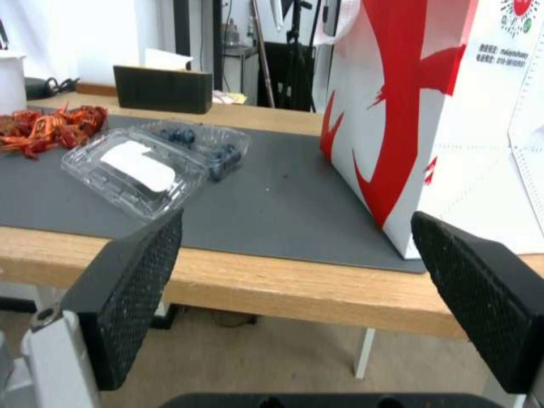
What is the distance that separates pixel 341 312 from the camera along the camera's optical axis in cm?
24.7

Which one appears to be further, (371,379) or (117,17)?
(371,379)

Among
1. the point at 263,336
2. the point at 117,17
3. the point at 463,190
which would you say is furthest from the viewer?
the point at 263,336

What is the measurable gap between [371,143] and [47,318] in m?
0.335

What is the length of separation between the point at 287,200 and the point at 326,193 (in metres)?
0.065

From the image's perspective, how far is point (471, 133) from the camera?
255 mm

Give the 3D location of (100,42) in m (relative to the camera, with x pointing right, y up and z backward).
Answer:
(-0.500, 0.354, -0.793)

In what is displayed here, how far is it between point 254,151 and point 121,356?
47.2cm

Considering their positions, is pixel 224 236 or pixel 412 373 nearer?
pixel 224 236

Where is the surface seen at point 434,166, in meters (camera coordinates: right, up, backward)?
(0.153, 0.027, -0.257)

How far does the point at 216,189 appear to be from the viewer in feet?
1.289

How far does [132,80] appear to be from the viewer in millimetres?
692

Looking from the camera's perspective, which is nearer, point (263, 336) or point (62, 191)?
point (62, 191)

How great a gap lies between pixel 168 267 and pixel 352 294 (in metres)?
0.192

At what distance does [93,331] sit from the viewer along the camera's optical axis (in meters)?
0.066

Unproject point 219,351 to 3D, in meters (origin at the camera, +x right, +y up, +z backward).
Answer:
(-0.220, -0.454, -1.138)

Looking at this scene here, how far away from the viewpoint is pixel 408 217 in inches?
11.16

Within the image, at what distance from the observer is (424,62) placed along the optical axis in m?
0.258

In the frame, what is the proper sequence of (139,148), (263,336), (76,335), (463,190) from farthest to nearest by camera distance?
(263,336) → (139,148) → (463,190) → (76,335)

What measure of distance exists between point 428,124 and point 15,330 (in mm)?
1578

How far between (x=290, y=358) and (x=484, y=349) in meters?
1.146

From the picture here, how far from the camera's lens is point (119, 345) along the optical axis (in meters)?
0.074

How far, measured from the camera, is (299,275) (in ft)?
0.880
